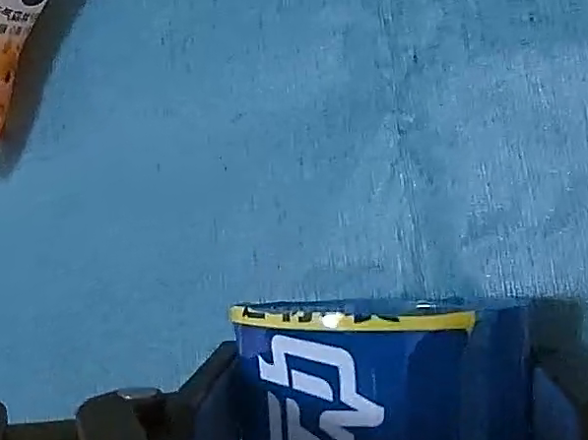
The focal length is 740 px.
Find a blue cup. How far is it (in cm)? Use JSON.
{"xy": [381, 417], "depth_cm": 11.0}
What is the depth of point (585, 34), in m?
0.171
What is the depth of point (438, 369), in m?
0.111
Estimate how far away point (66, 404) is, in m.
0.246
